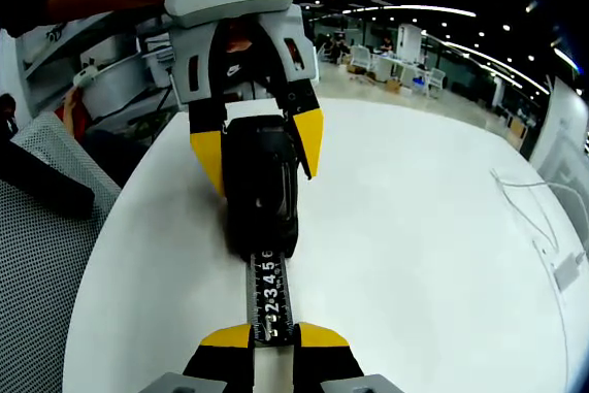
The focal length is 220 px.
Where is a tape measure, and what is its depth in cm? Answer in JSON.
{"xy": [268, 314], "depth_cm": 11.9}
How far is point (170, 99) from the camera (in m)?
0.79
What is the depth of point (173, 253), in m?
0.16
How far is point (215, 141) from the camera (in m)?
0.13
